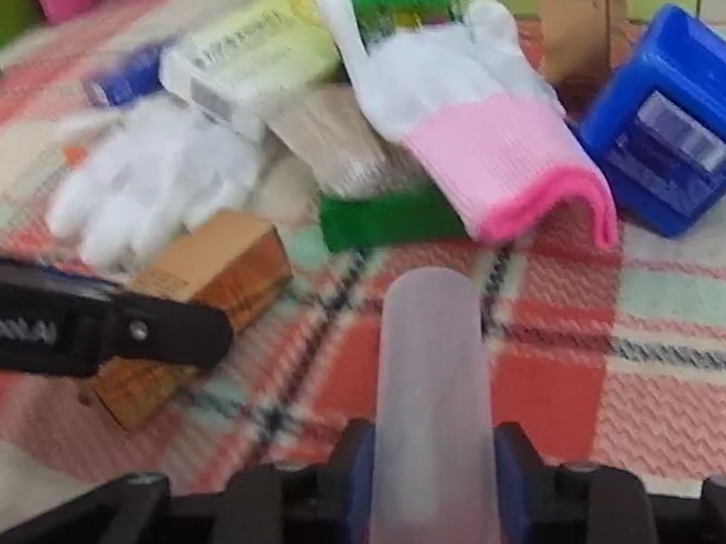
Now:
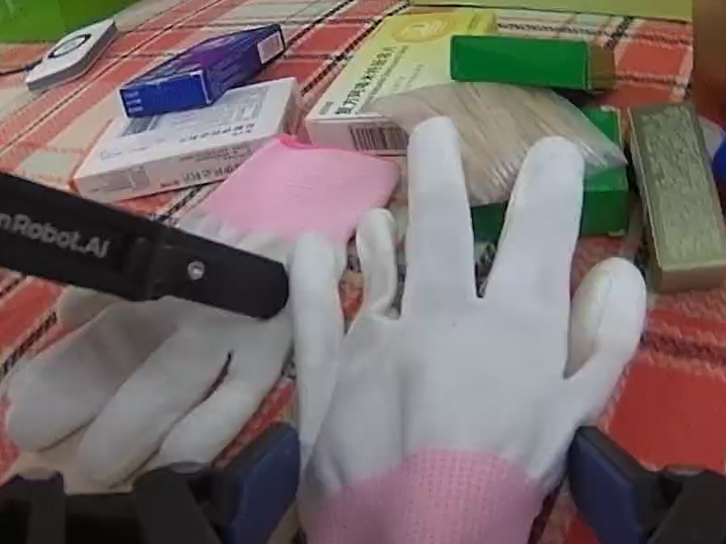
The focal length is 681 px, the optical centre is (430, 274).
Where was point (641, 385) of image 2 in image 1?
[508, 376]
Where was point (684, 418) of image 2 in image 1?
[551, 403]
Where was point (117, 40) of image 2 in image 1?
out of view
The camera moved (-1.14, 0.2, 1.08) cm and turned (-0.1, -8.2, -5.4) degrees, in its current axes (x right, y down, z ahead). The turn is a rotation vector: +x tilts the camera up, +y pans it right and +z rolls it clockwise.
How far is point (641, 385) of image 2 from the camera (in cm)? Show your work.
Match in image 1: (508, 376)
Lens distortion: too large to triangulate
Depth by eye ≈ 18.3 cm
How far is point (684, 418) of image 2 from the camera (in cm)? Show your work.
Match in image 1: (551, 403)
Lens distortion: too large to triangulate
Depth by eye ≈ 17.2 cm
